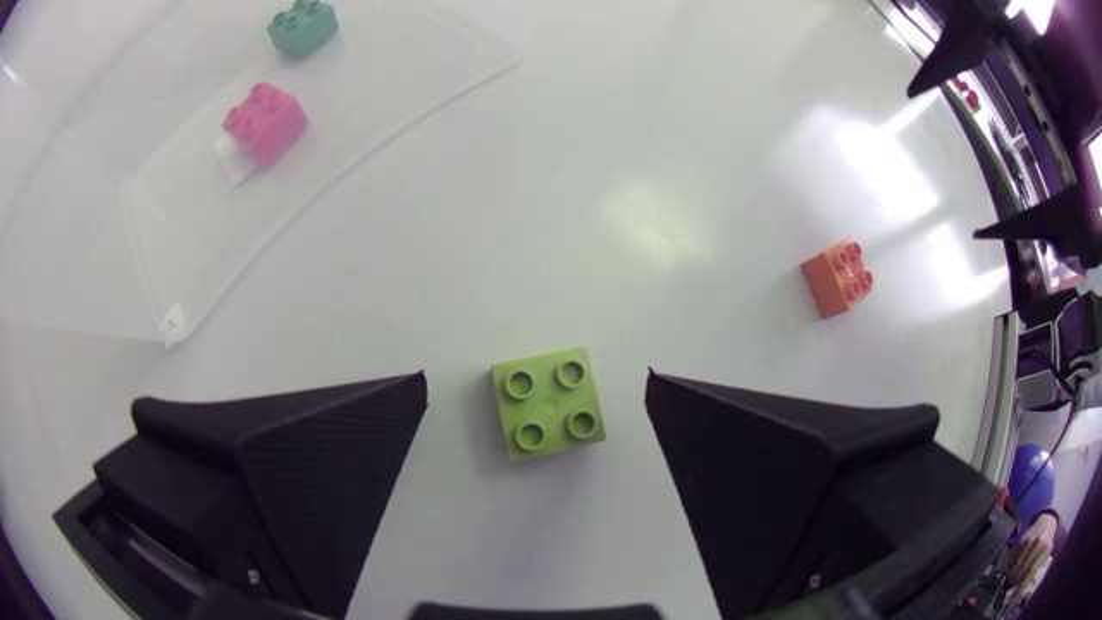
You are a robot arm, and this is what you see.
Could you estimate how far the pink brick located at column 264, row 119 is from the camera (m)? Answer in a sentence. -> The distance from the camera to the pink brick located at column 264, row 119 comes out to 0.133 meters.
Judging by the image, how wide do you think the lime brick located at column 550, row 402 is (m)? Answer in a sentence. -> From the image, the width of the lime brick located at column 550, row 402 is estimated at 0.032 meters.
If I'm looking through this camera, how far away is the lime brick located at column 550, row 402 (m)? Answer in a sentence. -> The camera depth at the lime brick located at column 550, row 402 is 0.116 meters.
